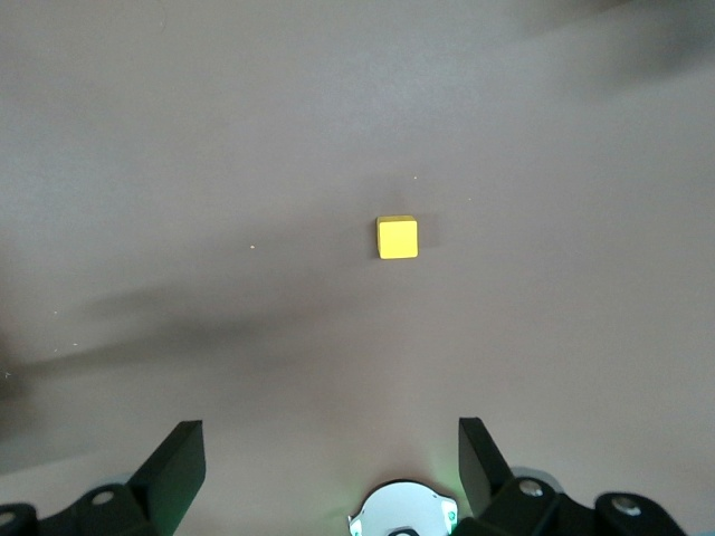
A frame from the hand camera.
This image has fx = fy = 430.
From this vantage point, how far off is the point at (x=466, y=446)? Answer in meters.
Around 0.142m.
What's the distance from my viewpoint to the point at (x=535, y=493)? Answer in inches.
Roughly 4.0in.
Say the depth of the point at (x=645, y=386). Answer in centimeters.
About 69.4cm.
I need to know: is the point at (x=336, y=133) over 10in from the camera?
Yes
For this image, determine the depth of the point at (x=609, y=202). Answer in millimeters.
That's 609mm.
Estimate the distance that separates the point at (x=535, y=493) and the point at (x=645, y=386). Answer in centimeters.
Roughly 73.8cm.
